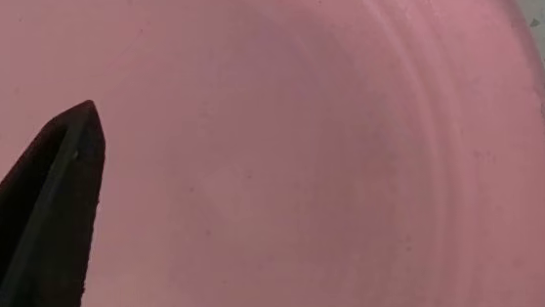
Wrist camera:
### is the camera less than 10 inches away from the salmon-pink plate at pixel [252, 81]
Yes.

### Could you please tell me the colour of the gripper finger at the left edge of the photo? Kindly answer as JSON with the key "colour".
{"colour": "black"}

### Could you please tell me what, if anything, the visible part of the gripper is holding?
Nothing that can be seen

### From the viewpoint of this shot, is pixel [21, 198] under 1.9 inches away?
No.

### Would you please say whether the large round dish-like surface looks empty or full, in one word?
Empty

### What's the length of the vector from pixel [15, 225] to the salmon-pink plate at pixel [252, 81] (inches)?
2.5 inches.

